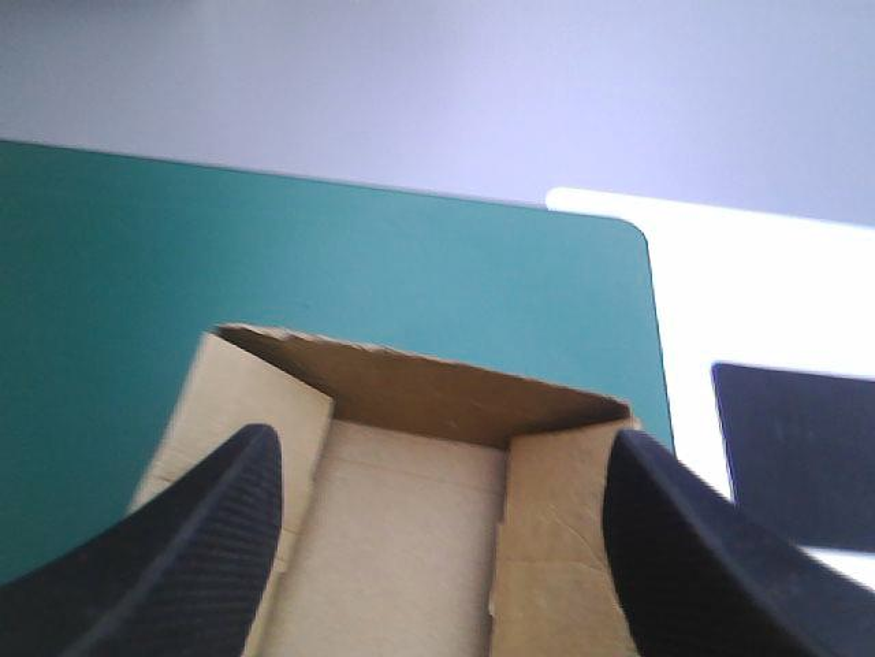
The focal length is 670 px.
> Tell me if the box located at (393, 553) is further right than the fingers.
no
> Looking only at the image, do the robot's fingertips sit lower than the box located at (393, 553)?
No.
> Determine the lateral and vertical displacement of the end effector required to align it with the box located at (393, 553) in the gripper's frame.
Left: 1.2 in, down: 9.5 in.
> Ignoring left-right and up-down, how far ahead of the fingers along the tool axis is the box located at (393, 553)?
Approx. 9.9 in.
